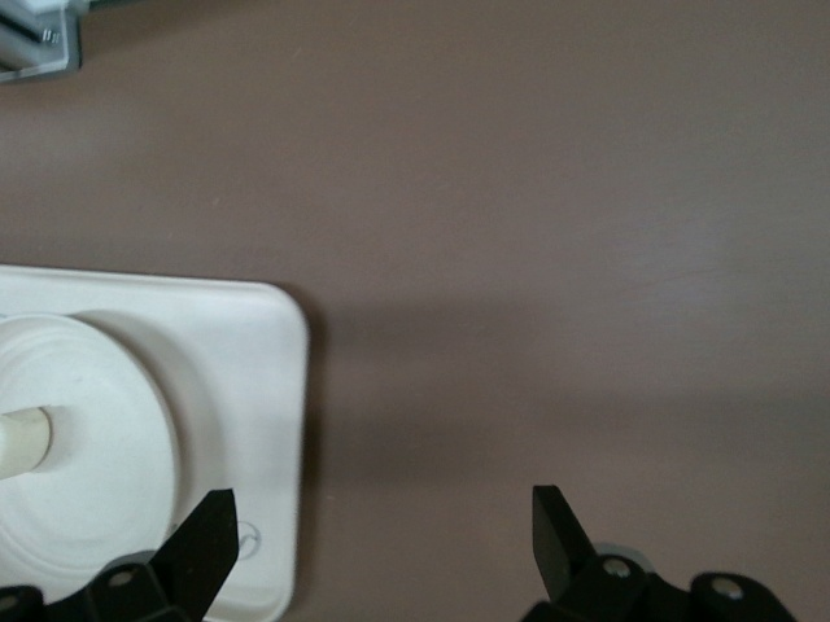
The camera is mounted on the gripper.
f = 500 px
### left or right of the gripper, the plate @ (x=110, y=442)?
Left, judging by the image.

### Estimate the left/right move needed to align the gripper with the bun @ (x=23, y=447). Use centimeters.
26 centimeters left, roughly.

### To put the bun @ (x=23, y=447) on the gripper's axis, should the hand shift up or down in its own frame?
Move the gripper down.

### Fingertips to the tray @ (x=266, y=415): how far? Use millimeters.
178 millimeters, roughly.

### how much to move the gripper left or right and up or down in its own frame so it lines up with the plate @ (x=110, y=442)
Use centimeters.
Move 20 centimeters left and 5 centimeters down.

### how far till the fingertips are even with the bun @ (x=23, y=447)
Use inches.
Around 7 inches forward.

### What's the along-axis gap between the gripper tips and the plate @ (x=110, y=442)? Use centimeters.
18 centimeters or so.

